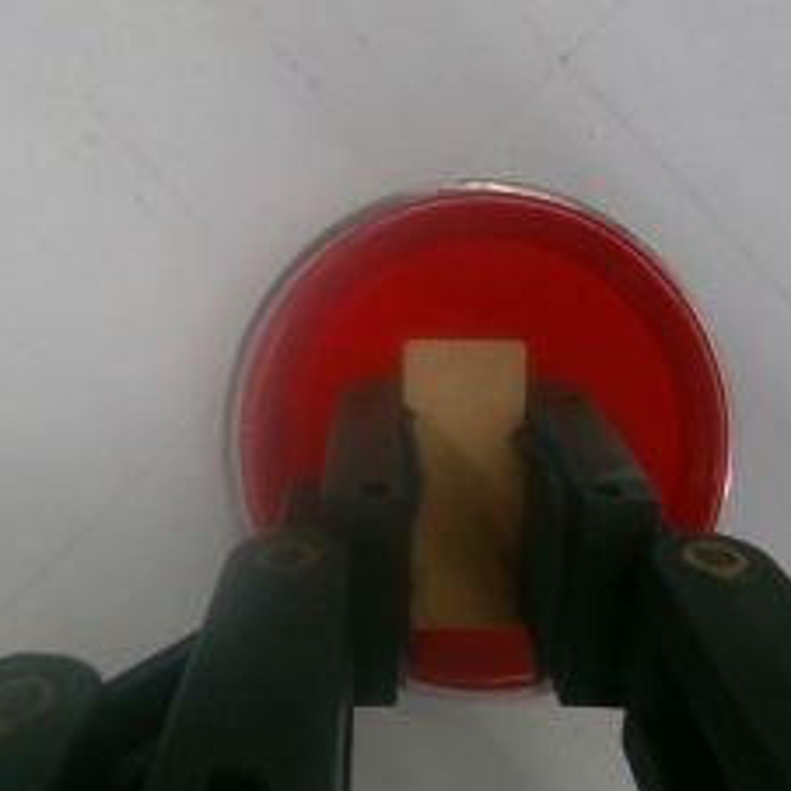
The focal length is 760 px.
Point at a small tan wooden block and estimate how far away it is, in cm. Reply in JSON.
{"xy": [463, 376], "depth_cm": 9.4}
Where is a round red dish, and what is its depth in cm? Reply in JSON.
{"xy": [463, 260], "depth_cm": 11.9}
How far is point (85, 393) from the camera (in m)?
0.124
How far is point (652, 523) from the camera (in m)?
0.075
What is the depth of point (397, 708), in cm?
12.9
